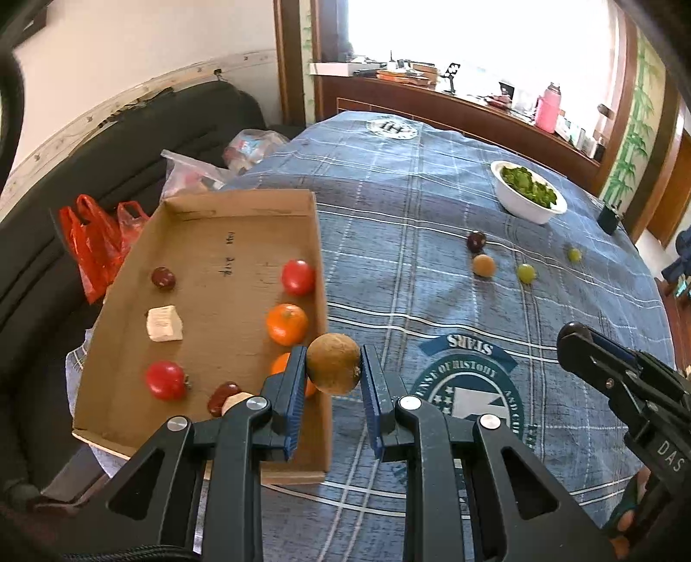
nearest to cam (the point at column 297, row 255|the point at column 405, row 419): point at column 405, row 419
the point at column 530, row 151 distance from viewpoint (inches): 23.8
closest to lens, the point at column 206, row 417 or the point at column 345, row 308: point at column 206, row 417
